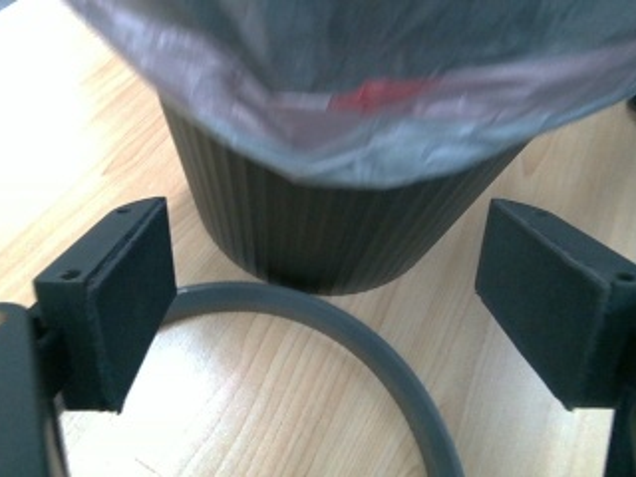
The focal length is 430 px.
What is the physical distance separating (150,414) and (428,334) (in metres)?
0.181

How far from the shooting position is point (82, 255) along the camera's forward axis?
7.8 centimetres

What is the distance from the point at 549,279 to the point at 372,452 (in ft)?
0.660

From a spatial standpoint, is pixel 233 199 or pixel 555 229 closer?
pixel 555 229

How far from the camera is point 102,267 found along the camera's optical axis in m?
0.076

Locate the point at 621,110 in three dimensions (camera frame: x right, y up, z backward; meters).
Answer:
(0.291, 0.123, -0.422)

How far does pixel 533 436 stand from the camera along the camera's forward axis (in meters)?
0.266

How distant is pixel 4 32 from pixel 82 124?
0.472 feet

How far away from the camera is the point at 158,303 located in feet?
0.323

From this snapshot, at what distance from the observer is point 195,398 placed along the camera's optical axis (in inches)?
9.95

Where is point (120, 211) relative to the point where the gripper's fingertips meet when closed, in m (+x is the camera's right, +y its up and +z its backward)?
(-0.052, 0.013, 0.015)

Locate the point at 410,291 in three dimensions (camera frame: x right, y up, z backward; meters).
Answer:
(0.064, -0.037, -0.303)

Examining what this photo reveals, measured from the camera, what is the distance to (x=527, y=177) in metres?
0.367

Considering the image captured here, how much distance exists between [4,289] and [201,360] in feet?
0.454

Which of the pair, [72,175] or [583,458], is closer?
[583,458]

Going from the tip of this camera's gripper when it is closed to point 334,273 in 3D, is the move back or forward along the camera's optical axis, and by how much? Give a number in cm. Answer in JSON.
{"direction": "forward", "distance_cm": 14.0}

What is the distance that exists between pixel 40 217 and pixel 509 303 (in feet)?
1.026

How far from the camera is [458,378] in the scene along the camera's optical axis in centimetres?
27.8

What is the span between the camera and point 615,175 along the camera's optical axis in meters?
0.380

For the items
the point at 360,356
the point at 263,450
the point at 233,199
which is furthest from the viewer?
the point at 360,356

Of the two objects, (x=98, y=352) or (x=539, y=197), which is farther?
(x=539, y=197)

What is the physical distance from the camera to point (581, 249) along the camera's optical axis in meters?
0.085

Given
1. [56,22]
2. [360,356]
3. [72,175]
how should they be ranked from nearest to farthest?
1. [360,356]
2. [72,175]
3. [56,22]

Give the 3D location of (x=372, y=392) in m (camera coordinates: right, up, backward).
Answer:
(0.033, -0.095, -0.267)

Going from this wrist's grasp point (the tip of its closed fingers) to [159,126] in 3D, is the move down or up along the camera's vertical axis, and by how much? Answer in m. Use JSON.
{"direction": "up", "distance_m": 0.099}

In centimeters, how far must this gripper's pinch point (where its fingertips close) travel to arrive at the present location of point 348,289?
17.1

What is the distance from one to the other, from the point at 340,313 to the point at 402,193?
0.118 m
